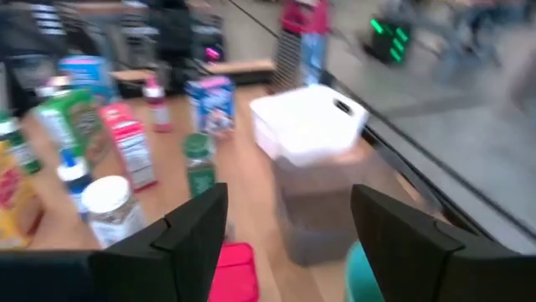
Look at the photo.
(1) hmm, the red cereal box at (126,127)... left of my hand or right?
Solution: Left
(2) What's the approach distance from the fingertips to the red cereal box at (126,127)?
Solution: 267 millimetres
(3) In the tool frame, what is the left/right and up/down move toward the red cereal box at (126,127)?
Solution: Left by 207 millimetres, down by 48 millimetres
